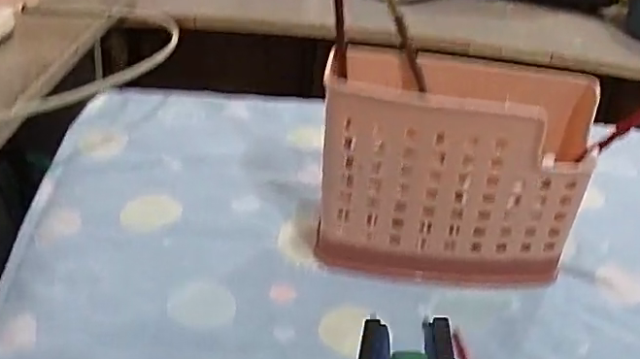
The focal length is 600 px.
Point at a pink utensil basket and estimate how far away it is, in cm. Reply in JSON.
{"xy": [451, 183], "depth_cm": 39.1}
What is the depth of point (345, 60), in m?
0.400
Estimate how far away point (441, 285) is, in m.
0.432
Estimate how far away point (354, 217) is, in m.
0.412
